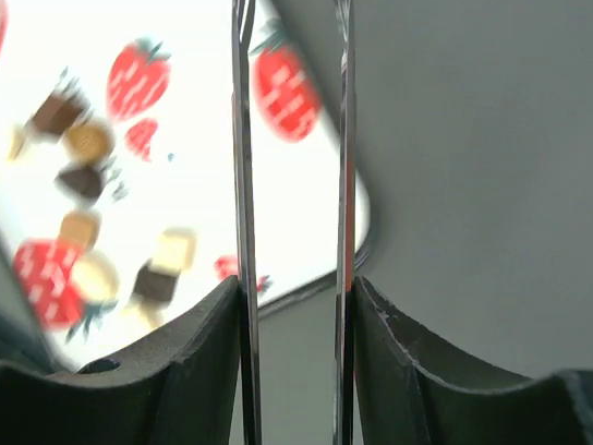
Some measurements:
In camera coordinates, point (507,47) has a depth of 28cm.
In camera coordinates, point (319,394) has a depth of 31cm.
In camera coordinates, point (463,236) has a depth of 29cm.
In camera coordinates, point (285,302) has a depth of 30cm.
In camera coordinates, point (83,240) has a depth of 32cm.
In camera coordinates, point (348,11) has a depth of 29cm.
